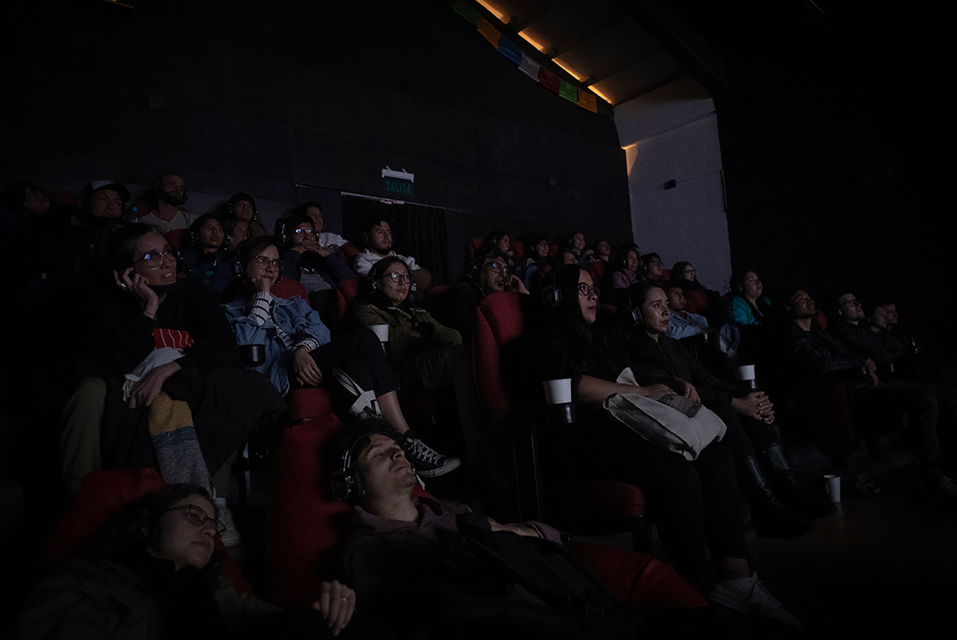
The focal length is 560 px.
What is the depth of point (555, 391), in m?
1.630
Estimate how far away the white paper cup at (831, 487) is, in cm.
256.2
